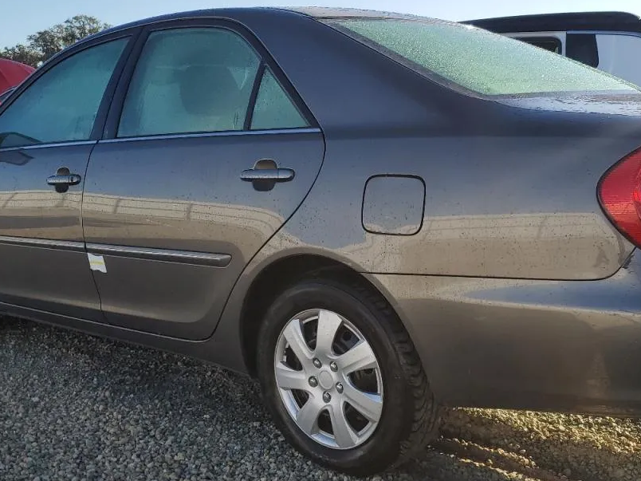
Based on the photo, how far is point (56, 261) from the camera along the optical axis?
136 inches

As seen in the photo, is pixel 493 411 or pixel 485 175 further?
pixel 493 411

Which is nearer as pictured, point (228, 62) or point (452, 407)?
point (452, 407)

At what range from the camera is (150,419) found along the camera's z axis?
3.16 m

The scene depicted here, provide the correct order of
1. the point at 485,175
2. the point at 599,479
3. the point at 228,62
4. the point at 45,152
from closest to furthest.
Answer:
the point at 485,175 → the point at 599,479 → the point at 228,62 → the point at 45,152

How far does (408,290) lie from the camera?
2256mm

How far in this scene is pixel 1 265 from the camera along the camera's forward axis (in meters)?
3.79

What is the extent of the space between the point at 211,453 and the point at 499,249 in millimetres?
1390

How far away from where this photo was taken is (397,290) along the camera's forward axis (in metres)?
2.28

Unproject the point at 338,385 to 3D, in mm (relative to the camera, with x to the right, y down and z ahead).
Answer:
(60, 480, 2549)

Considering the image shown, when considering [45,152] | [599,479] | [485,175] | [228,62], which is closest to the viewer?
[485,175]

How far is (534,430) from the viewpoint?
2.88 metres

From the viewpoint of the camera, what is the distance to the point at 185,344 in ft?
9.98

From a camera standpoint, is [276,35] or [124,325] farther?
[124,325]

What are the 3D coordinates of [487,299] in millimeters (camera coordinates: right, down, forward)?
(459, 162, 2106)

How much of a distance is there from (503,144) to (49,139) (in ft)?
7.61

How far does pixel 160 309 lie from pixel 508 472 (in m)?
1.45

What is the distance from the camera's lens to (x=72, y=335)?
4390 millimetres

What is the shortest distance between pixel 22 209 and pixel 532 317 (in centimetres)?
247

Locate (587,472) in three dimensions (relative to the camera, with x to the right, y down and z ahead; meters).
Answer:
(0.90, 0.78, 2.54)

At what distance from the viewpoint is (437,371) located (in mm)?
2275

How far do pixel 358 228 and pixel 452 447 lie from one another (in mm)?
976

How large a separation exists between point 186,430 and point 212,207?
92 cm
